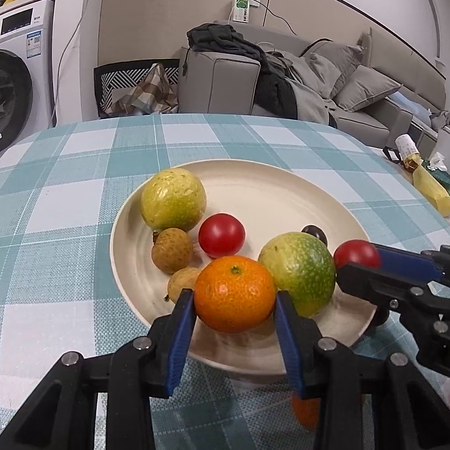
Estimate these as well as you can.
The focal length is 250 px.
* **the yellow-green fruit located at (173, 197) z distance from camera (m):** 0.155
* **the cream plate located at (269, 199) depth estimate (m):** 0.236
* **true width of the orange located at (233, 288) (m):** 0.038
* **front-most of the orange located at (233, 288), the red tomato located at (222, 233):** orange
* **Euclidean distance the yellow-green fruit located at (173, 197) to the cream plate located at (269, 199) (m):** 0.109
